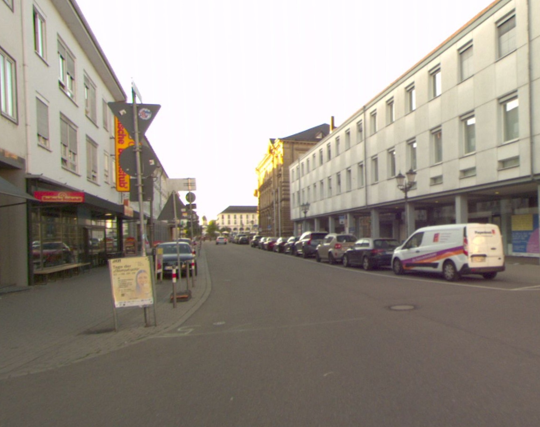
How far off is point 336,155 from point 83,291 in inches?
1191

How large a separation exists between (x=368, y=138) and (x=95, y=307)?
25.7m

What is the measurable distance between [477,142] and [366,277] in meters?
8.98

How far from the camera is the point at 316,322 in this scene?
8.08m

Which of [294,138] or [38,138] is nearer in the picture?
[38,138]

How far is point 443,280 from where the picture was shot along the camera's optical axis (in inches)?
529

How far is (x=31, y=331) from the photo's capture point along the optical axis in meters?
9.87

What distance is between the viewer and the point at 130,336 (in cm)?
859

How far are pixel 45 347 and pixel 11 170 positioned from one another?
366 inches

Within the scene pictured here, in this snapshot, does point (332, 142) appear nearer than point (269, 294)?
No

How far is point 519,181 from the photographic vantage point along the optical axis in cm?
1577

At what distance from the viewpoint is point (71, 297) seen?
588 inches

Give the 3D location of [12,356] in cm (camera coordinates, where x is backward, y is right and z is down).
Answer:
(-790, -359, 219)

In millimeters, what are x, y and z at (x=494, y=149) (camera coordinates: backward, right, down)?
(-17418, 9991, -2951)

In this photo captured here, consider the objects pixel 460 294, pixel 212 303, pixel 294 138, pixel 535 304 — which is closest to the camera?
pixel 535 304

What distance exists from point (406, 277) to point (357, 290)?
3.92 m

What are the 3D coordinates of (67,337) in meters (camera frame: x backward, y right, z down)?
(-9.15, -3.35, 2.25)

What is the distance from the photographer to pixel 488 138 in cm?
1777

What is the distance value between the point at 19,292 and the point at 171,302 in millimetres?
6353

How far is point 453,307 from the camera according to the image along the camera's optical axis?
26.7ft

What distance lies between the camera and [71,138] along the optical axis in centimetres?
2343

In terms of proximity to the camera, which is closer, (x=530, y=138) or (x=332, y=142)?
(x=530, y=138)

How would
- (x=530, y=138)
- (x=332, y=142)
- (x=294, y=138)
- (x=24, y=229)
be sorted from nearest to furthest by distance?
1. (x=530, y=138)
2. (x=24, y=229)
3. (x=332, y=142)
4. (x=294, y=138)
